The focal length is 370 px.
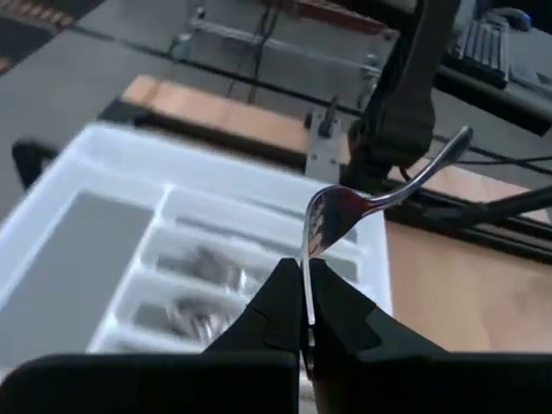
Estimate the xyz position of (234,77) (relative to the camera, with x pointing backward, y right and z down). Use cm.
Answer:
(-225.6, -25.4, -78.2)

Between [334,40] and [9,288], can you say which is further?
[334,40]

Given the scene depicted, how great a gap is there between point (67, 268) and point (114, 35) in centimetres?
242.3

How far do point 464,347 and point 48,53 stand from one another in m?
2.456

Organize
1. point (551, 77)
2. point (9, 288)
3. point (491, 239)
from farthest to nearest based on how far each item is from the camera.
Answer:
1. point (551, 77)
2. point (491, 239)
3. point (9, 288)

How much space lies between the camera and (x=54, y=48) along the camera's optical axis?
83.21 inches

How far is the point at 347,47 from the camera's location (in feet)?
8.887

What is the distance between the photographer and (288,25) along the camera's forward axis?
2.747m

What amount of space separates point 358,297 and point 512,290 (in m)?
0.531

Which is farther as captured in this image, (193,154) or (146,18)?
(146,18)

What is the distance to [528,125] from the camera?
0.804m

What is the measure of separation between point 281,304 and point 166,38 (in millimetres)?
2736

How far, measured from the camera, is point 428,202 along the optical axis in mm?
560

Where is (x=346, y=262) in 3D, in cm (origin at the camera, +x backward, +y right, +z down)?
(-46.3, 8.8, 6.9)

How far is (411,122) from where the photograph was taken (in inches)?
16.81

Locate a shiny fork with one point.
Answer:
(385, 198)

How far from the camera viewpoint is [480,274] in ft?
1.674

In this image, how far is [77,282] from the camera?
0.368 metres
